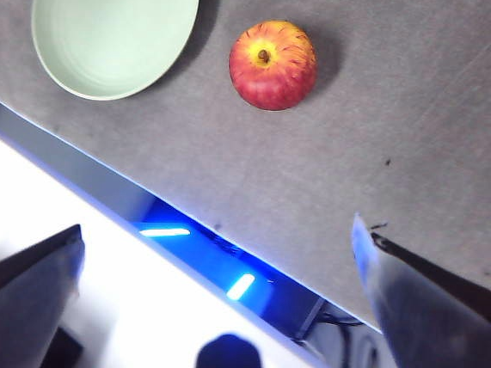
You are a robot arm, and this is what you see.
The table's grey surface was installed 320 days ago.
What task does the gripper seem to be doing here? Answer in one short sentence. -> It seems to be about to pick up the apple and put it in the green dish.
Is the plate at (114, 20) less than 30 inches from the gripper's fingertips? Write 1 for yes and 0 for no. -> 1
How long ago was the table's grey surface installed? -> 320 days ago
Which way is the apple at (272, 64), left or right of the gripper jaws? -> Right.
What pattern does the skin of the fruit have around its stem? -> Yellow with red streaks
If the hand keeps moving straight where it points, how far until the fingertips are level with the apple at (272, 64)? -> About 7.7 inches.
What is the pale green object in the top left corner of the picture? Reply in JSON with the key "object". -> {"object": "bowl or plate"}
